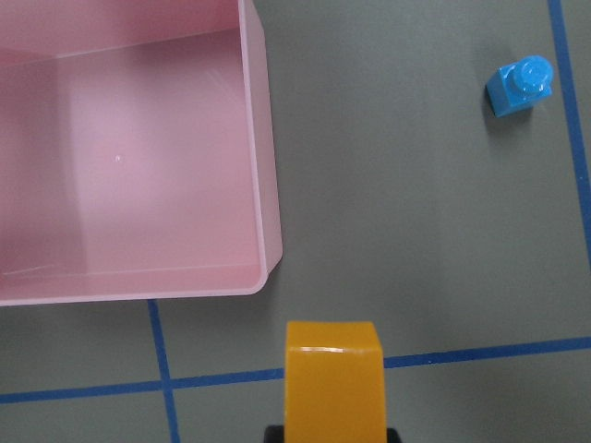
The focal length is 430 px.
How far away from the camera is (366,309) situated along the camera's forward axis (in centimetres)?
38.1

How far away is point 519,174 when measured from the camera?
359 millimetres

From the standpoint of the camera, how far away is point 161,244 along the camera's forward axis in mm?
411

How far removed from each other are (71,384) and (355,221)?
0.329m

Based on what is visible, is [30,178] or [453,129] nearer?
[453,129]

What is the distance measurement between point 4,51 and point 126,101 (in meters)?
0.125

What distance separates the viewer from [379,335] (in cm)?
37.9

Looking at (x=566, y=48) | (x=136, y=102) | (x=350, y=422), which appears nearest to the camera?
(x=350, y=422)

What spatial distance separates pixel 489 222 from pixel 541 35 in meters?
0.162

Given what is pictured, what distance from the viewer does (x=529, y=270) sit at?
14.11 inches

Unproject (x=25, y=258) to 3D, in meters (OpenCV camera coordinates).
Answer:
(-0.278, 0.040, 0.436)

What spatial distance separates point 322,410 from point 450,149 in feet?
0.955

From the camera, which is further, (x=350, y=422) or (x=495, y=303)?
(x=495, y=303)

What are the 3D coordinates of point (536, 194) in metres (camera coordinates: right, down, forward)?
(0.200, -0.022, 0.357)

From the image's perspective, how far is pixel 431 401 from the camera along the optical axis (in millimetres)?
373

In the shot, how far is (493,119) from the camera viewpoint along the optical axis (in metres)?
0.362

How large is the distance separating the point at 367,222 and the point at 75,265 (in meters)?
0.291

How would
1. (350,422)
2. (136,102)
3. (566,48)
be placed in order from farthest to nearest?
1. (136,102)
2. (566,48)
3. (350,422)

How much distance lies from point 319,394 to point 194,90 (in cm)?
33.9

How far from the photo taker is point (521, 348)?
0.360m

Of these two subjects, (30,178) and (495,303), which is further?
(30,178)

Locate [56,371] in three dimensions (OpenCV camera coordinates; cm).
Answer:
(-24.4, 15.4, 43.4)

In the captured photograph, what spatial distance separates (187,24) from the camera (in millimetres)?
385
